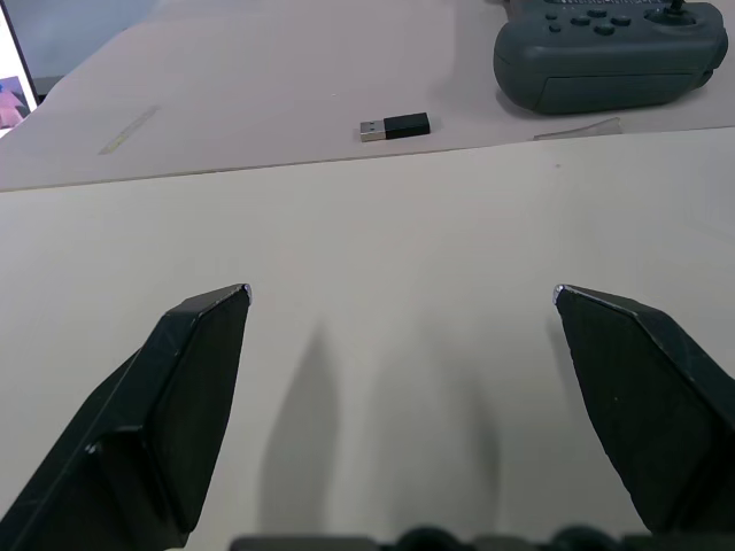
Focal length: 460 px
depth reading for the small black USB stick at (393, 127): 21.7 cm
lens-to-dark grey handheld controller at (609, 52) distance: 18.6 cm
the spot at pixel (387, 480) z distance from camera: 10.9 cm
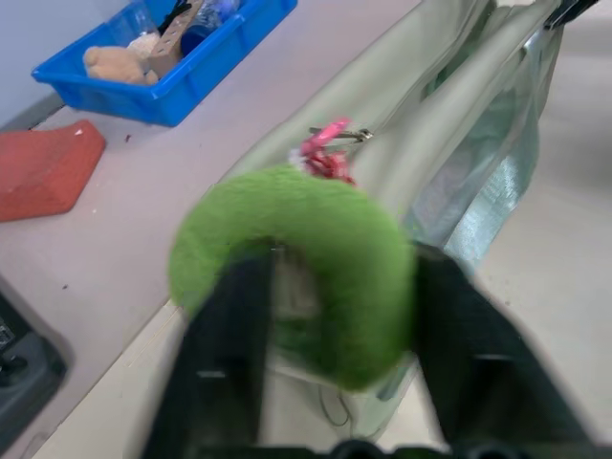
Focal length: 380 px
depth reading for the spot at pixel (281, 51): 52.7 cm
lens-to-spot at pixel (443, 142) distance: 12.9 cm
the spot at pixel (375, 215) z distance from camera: 8.4 cm
